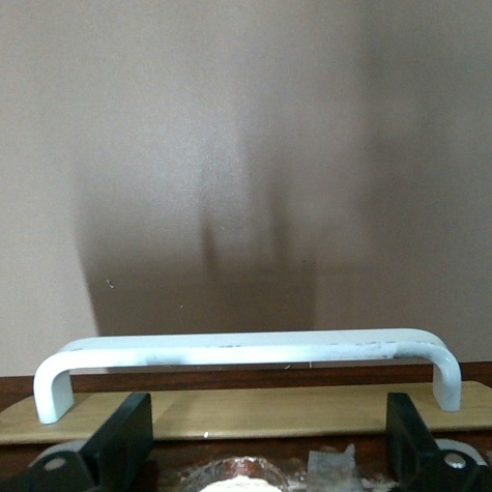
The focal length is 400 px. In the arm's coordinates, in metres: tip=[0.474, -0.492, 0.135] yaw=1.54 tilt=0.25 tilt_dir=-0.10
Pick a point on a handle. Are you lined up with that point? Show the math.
Handle: pixel (241, 350)
Spot straight below the gripper: (271, 404)
Error right in the image ~ -0.010 m
Error up in the image ~ 0.027 m
Image right, in the arm's axes = (cos(yaw), sin(yaw)) = (cos(1.54), sin(1.54)) = (0.031, 1.000)
Image up, in the arm's axes = (-sin(yaw), cos(yaw)) = (-1.000, 0.031)
Move = error right * image right + error up * image up = -0.010 * (0.031, 1.000) + 0.027 * (-1.000, 0.031) = (-0.027, -0.009) m
Target = tip + move = (0.474, -0.492) + (-0.027, -0.009) = (0.447, -0.501) m
Length of the move = sqrt((-0.027)**2 + (-0.009)**2) = 0.028 m
Lined up (within 0.02 m)? 0.028 >= 0.02, so no
